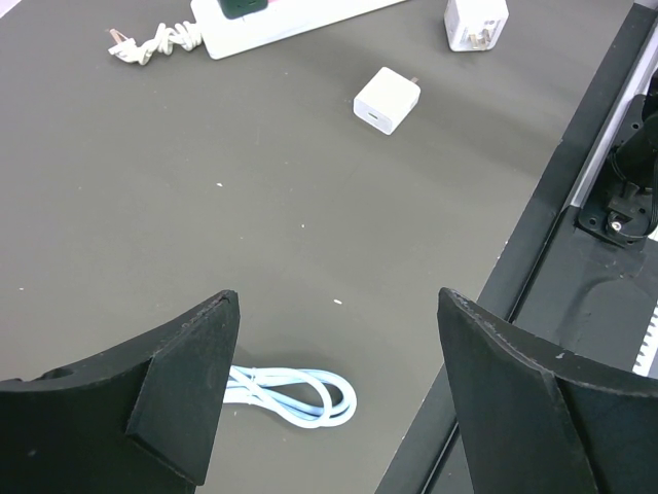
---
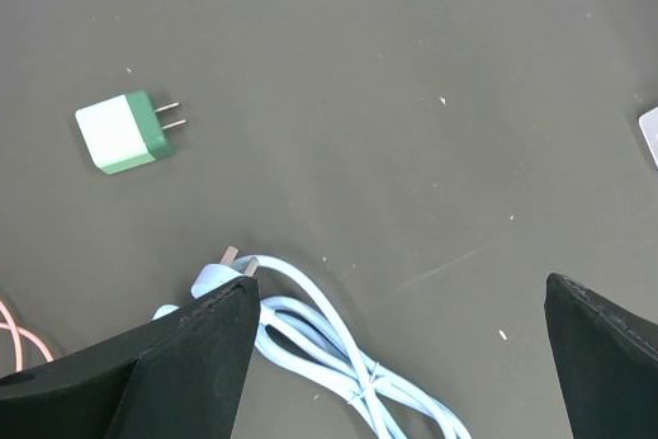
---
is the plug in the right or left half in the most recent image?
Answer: left
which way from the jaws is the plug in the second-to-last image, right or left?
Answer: right
